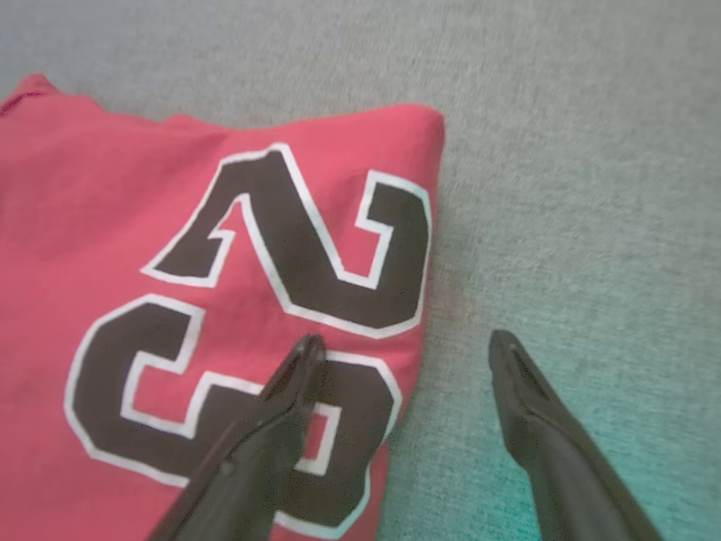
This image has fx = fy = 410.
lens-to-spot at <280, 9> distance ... 8 in
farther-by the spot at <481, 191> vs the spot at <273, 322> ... 1 in
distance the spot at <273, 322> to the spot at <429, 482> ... 2 in
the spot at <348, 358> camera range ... 4 in
